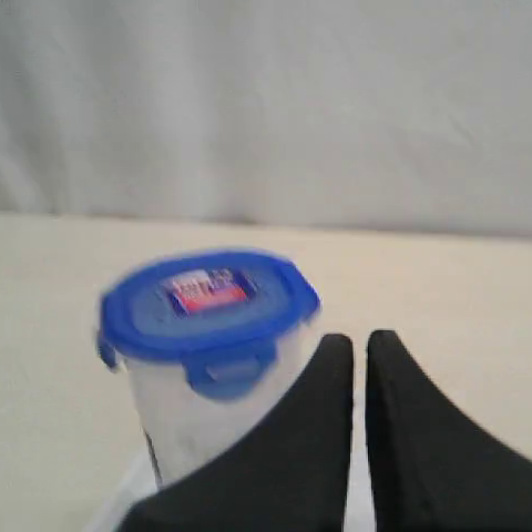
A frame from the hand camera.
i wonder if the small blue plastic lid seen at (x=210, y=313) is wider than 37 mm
Yes.
